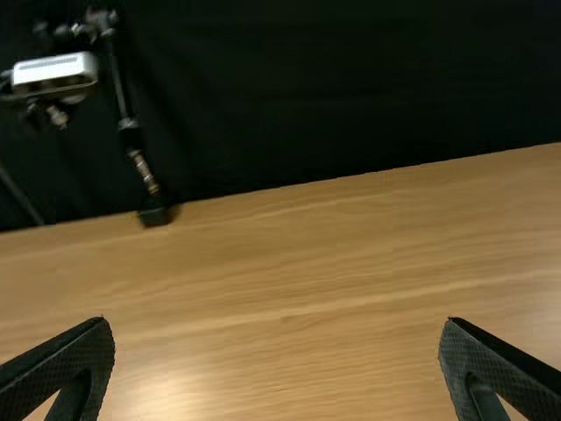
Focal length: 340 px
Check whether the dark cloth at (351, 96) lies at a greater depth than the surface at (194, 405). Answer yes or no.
yes
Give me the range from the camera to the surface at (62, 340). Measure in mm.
It's about 77 mm away.
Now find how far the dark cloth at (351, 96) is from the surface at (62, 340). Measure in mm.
Best guess: 587 mm.
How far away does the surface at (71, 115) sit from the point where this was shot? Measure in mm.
Close to 424 mm.
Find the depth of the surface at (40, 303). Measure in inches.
I'd say 18.6 in.
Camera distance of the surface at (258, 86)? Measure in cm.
It's 57.8 cm away.
